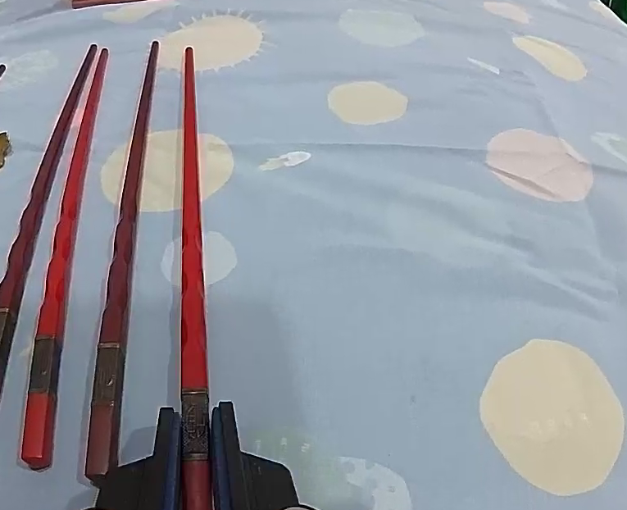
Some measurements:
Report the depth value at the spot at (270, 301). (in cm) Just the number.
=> 15.1
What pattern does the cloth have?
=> The cloth is light blue with pale rounded spots in cream, pink and whitish tones.
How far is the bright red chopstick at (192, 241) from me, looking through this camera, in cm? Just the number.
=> 16.4
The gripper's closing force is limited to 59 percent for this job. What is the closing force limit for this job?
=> The closing force limit is 59 percent.
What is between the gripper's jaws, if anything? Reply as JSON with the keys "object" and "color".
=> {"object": "chopstick", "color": "red"}
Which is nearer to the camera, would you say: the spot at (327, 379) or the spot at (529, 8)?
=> spot at (327, 379)
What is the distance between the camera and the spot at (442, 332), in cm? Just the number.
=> 14.5
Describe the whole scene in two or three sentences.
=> Several long, thin chopsticks in bright red and dark reddish brown lie on a light blue cloth, in the left half of the view. The cloth has pale round spots and some creases. A dark gripper reaches in from the bottom edge, with its jaws on either side of one of the chopsticks.
